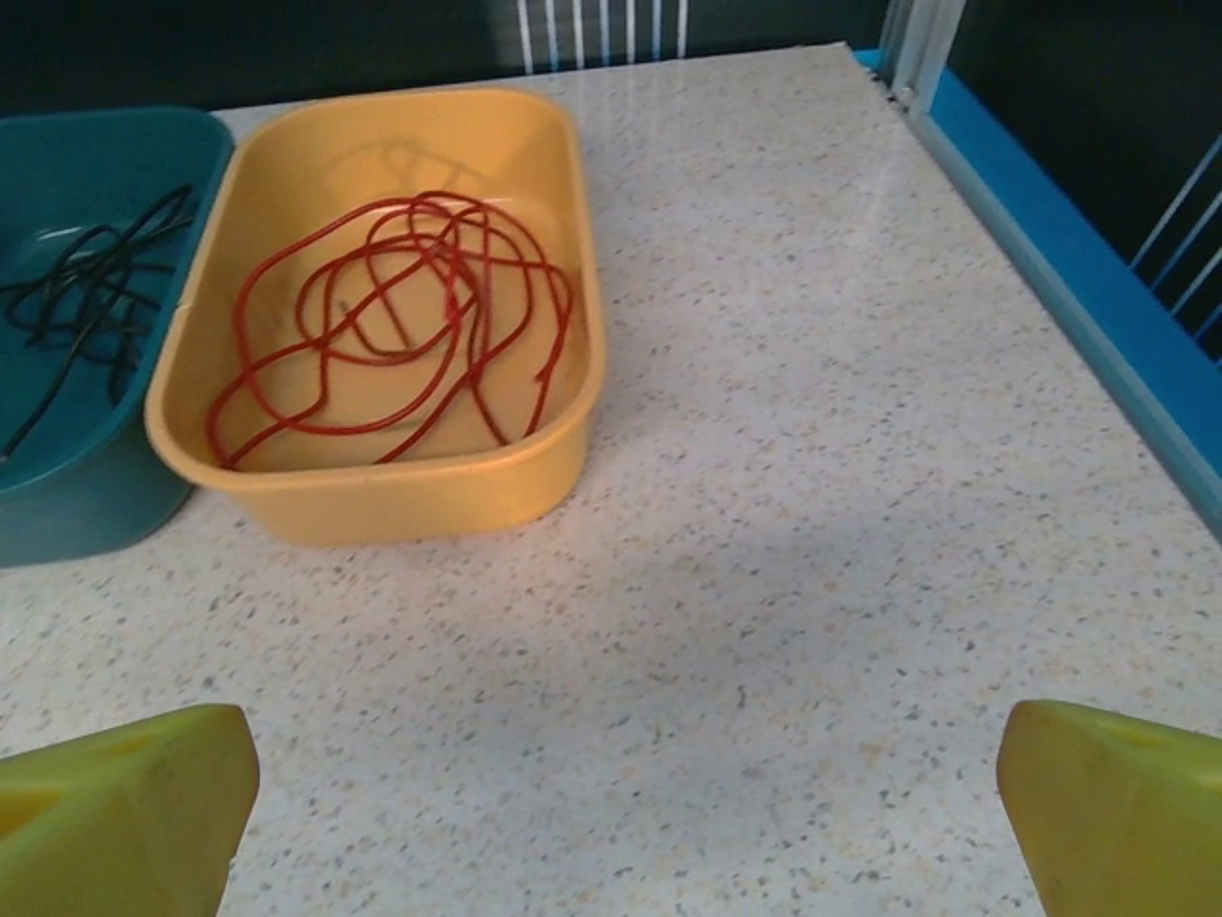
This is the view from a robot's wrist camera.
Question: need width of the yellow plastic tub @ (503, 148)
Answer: around 16.3 centimetres

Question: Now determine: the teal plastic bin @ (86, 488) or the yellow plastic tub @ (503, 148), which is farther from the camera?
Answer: the yellow plastic tub

